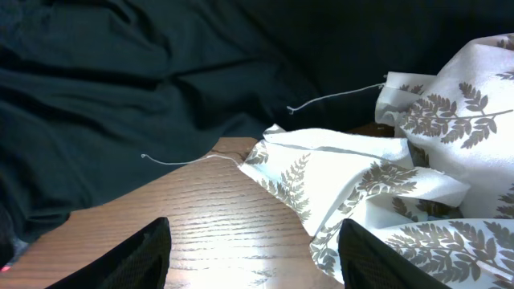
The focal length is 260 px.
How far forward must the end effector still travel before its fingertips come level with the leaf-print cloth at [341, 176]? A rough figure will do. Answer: 0.10 metres.
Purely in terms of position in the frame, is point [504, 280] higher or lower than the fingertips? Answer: Lower.
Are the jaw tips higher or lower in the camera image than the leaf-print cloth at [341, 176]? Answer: Lower.
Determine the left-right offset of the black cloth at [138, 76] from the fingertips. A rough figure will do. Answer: 0.11 metres to the left.
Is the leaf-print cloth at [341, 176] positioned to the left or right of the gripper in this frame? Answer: Right.
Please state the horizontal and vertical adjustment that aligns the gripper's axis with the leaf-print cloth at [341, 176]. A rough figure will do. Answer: 0.07 metres to the right, 0.04 metres down.
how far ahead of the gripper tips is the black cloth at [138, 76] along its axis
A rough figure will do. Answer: 0.18 metres.
